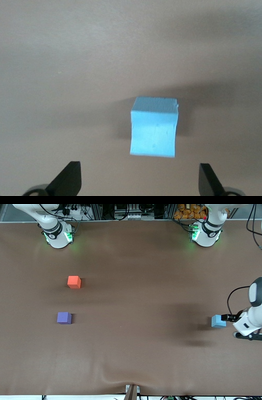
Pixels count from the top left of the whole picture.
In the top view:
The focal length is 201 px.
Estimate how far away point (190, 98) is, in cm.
29.1
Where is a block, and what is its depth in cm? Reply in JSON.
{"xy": [153, 132], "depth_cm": 24.9}
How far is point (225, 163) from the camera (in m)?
0.321
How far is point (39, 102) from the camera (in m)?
0.308
